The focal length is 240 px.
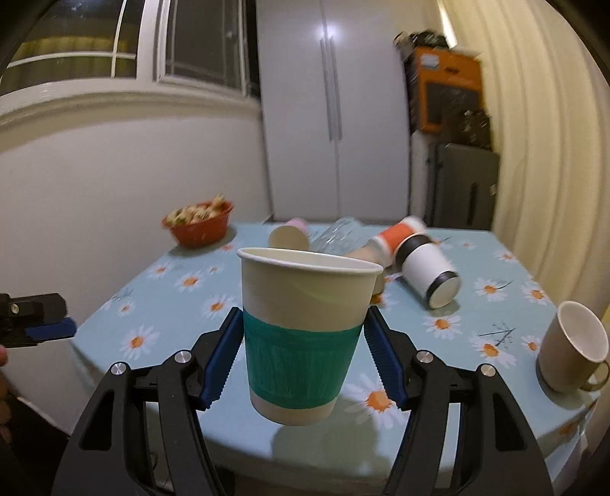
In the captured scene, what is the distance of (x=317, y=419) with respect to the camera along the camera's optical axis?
10.7 cm

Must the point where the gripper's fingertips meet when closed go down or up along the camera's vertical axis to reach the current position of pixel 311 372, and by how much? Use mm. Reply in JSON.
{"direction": "down", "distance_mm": 17}

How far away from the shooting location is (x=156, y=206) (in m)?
0.745

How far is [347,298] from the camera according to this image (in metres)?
0.092

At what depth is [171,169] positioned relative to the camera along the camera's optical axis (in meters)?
0.795

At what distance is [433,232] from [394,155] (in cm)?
116.1

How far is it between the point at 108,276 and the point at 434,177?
1.504m

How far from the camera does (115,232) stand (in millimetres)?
570

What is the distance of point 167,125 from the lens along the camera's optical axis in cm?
71.4

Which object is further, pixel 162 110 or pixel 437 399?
pixel 162 110

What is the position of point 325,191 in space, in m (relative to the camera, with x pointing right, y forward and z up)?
(0.170, 1.654, 0.454)

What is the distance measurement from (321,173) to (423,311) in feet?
4.837

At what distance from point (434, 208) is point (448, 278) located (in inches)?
42.40

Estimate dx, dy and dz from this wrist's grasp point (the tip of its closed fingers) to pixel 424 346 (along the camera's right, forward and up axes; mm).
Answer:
(136, 93, -67)

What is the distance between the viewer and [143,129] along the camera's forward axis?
0.605 metres

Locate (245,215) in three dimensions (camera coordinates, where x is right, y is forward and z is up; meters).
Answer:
(-0.359, 1.453, 0.246)

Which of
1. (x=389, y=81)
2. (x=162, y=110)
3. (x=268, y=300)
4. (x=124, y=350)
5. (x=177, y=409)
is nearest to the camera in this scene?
(x=177, y=409)

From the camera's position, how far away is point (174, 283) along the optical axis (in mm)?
383

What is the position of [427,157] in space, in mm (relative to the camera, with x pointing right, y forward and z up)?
(725, 1125, 555)

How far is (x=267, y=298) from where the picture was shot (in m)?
0.092

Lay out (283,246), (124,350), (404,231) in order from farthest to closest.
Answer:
(283,246), (404,231), (124,350)

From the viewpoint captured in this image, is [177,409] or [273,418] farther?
[273,418]

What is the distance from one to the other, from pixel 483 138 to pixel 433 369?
4.336 feet

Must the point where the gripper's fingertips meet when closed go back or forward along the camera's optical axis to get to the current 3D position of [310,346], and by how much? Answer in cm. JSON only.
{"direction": "back", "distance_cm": 3.6}

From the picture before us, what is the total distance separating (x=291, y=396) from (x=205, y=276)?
348mm

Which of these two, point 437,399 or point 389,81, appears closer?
point 437,399

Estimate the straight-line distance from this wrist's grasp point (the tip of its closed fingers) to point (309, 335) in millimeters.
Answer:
38
